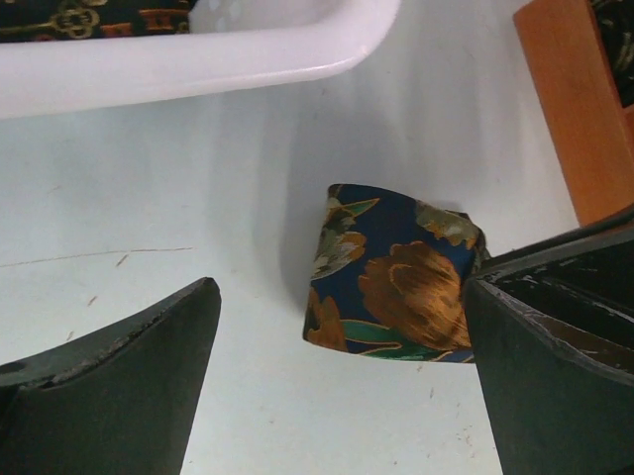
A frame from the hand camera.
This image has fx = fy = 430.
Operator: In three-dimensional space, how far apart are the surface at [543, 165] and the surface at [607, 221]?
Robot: 4.9 in.
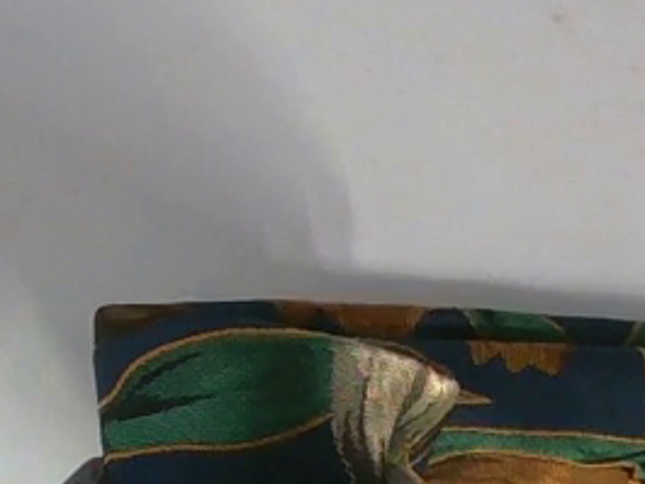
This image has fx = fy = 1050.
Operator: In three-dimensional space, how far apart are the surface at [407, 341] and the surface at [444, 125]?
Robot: 1.6 in.
